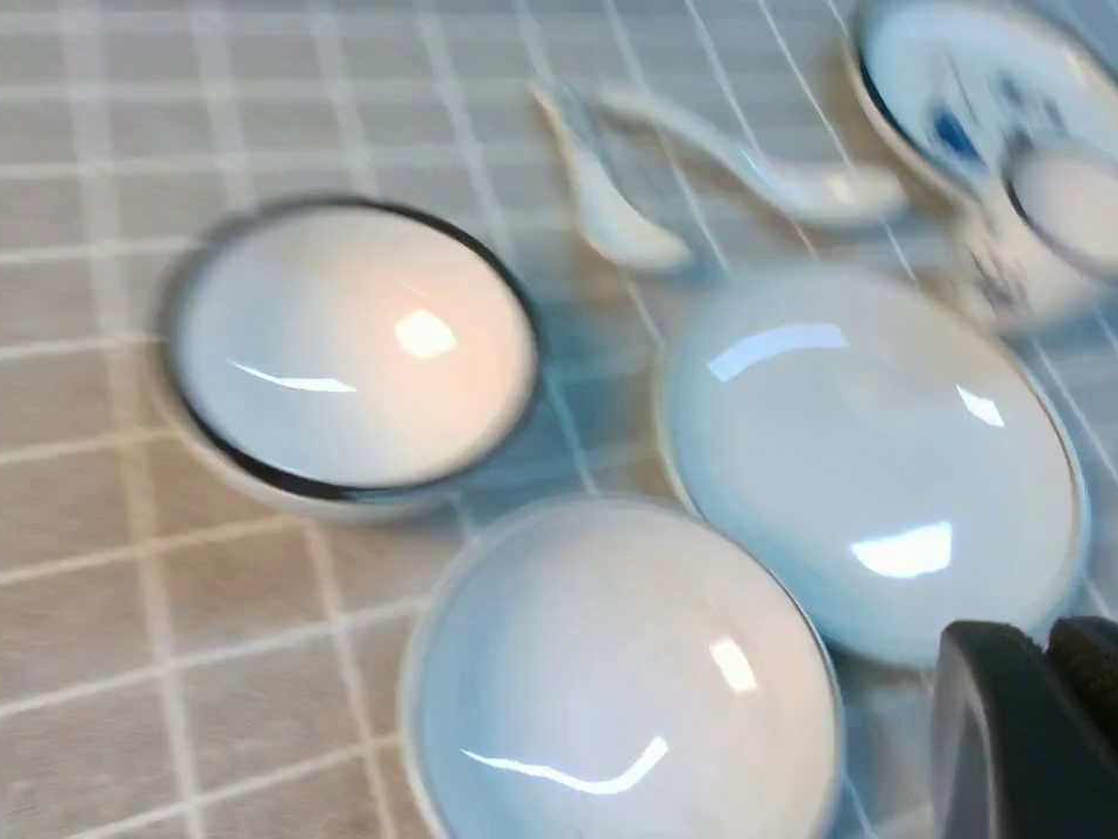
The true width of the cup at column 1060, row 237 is 6.5 cm.
